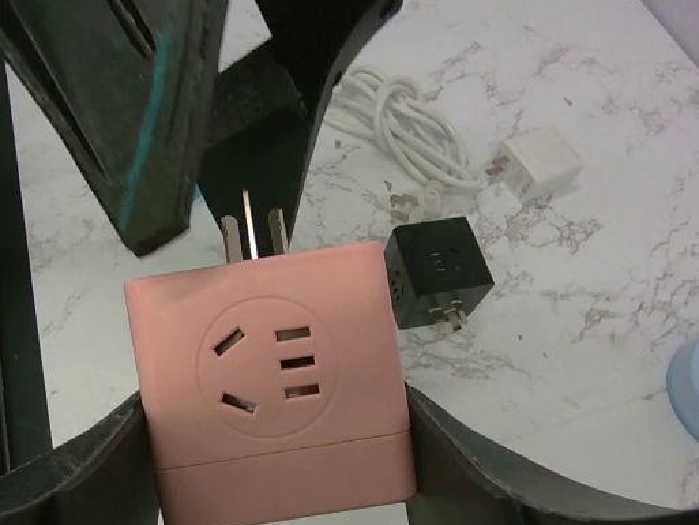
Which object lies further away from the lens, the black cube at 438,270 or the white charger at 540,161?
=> The farther one is the white charger.
